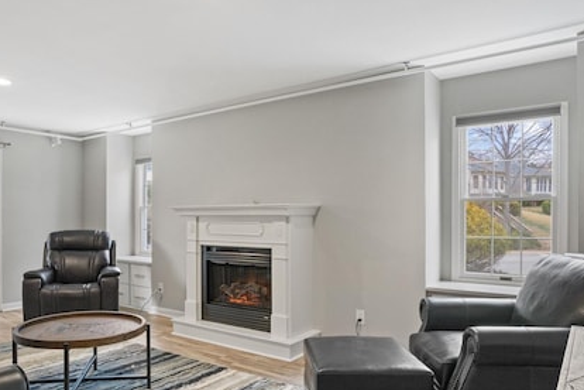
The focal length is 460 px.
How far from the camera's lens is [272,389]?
3040mm

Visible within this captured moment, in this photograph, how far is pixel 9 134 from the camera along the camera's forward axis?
551 centimetres

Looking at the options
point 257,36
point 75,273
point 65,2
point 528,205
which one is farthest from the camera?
point 75,273

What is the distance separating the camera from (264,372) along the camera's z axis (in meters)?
3.39

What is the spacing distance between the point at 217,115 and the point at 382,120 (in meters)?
1.80

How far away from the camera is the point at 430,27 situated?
3.02 m

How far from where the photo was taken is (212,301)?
4361 mm

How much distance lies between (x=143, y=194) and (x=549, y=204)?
4702 millimetres

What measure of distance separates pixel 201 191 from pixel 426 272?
250cm

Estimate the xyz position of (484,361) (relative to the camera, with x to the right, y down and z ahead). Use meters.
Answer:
(0.83, 0.72, 2.03)

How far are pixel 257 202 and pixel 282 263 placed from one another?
859 millimetres

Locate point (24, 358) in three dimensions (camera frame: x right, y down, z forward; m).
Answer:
(-2.19, 1.33, 3.55)

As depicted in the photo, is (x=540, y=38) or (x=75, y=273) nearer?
(x=540, y=38)

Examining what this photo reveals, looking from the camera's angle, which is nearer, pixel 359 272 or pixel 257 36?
pixel 257 36

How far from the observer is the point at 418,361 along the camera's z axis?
234 centimetres

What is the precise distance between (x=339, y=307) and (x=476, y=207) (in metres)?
1.40

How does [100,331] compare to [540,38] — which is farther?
[540,38]

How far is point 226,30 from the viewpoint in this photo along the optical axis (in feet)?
9.64

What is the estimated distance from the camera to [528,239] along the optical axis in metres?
3.72

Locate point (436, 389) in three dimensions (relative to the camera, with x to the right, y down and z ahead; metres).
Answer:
(0.73, 0.99, 2.35)

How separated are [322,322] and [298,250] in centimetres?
70

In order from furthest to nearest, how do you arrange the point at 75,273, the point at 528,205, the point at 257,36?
the point at 75,273
the point at 528,205
the point at 257,36

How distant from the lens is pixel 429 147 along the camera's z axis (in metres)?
3.77
